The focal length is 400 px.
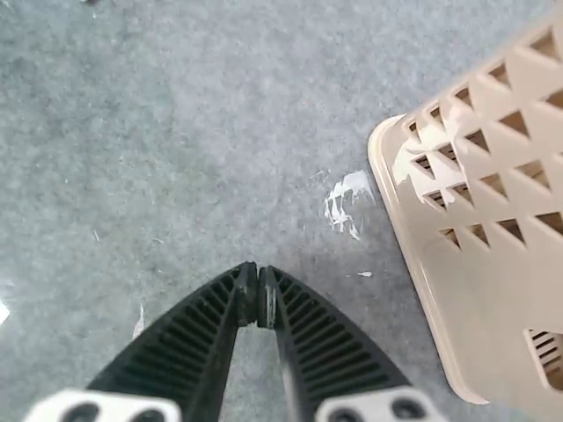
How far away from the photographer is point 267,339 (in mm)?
170

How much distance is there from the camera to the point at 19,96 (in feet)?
0.523

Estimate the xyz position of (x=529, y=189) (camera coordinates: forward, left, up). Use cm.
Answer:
(11.8, -7.1, 0.7)

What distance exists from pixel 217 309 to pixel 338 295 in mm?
85

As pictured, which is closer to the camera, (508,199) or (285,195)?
(508,199)

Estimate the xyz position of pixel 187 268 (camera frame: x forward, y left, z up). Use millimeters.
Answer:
(166, 43, -24)

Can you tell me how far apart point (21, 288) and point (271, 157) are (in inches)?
4.41

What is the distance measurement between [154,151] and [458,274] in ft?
0.449

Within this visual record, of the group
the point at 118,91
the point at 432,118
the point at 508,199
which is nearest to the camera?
the point at 508,199

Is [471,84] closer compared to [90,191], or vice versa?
[471,84]

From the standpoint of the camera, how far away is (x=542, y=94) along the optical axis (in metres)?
0.105

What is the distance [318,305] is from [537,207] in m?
0.071

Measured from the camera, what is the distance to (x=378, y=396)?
0.251 feet

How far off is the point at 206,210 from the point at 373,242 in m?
0.080

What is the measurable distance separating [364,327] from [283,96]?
115mm

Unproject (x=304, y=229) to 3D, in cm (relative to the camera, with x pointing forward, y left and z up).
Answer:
(18.2, -0.7, -0.8)

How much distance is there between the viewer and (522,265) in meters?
0.129

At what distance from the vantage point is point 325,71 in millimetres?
199

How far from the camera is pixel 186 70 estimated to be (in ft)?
0.590

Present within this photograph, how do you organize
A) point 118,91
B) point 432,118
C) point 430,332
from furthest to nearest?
point 430,332
point 118,91
point 432,118

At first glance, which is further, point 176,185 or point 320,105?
point 320,105

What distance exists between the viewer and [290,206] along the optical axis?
0.598 feet

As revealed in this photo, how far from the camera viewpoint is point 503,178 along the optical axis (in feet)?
0.412
